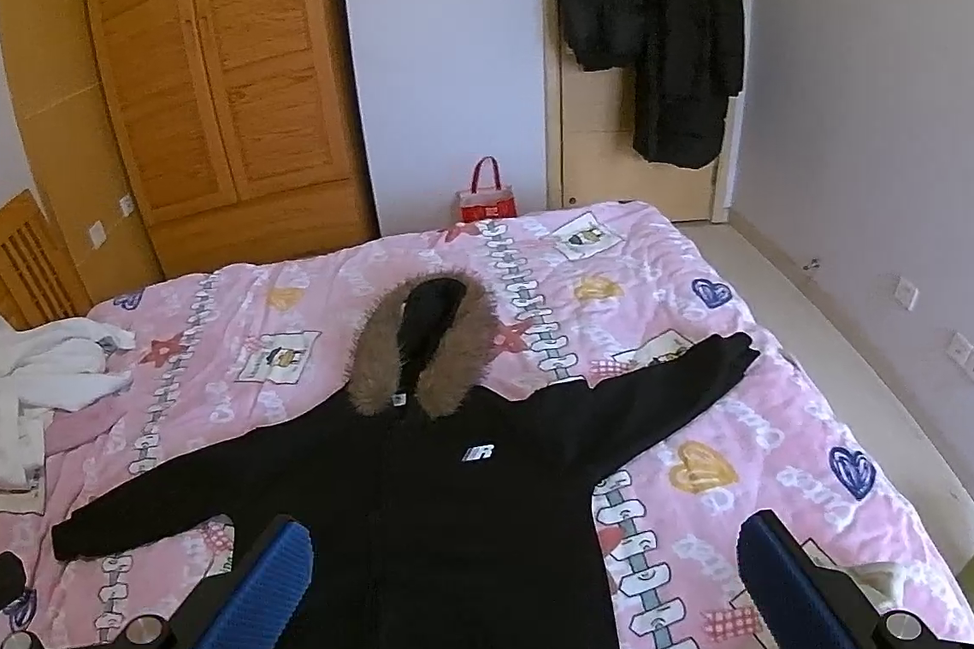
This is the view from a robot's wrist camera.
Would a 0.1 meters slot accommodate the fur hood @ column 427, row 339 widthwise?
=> nope
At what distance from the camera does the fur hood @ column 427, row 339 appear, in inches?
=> Looking through the camera, the fur hood @ column 427, row 339 is about 41.9 inches away.
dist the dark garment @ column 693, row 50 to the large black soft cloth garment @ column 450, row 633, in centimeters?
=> The direct distance between the dark garment @ column 693, row 50 and the large black soft cloth garment @ column 450, row 633 works out to 211.8 centimeters.
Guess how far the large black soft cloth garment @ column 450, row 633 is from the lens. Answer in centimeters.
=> The large black soft cloth garment @ column 450, row 633 has a depth from the camera of 65.0 centimeters.
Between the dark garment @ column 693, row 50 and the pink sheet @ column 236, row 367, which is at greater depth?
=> Measured from the camera, the farther of the dark garment @ column 693, row 50 and the pink sheet @ column 236, row 367 is the dark garment.
